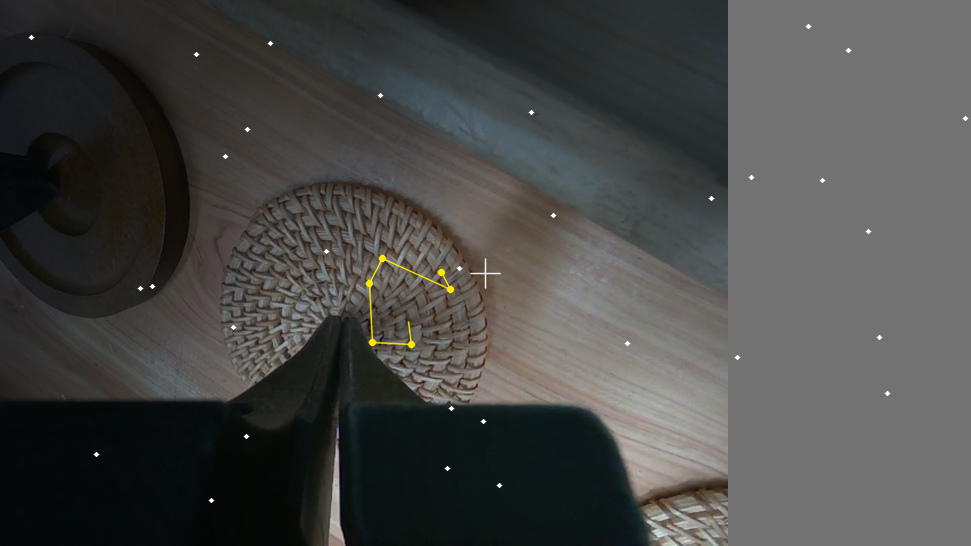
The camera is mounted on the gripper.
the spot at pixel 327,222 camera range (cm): 14
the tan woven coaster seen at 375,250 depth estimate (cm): 14
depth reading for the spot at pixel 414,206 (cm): 14
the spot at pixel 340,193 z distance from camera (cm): 14
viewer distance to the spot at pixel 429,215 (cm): 14
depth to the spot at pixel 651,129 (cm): 11
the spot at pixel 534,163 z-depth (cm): 8
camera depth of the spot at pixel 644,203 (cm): 7
